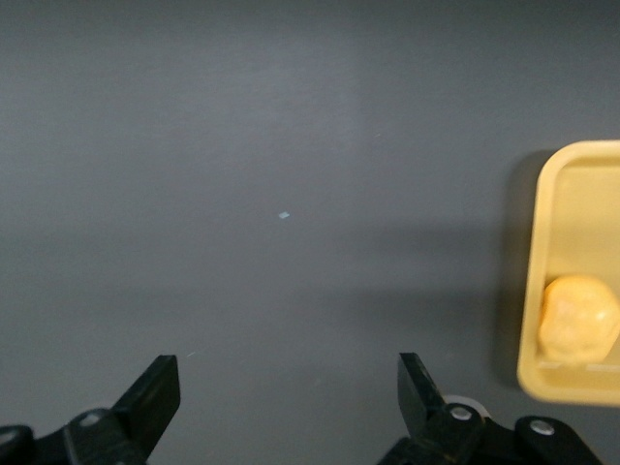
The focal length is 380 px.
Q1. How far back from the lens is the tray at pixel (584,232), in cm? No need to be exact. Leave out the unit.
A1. 38

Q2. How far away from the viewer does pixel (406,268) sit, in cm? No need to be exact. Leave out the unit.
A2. 41

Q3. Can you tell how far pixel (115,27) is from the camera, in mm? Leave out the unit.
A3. 392

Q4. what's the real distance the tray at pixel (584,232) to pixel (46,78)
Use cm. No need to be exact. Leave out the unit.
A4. 60

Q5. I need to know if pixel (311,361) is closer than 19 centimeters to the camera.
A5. No

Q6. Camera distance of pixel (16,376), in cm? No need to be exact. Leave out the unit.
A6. 51

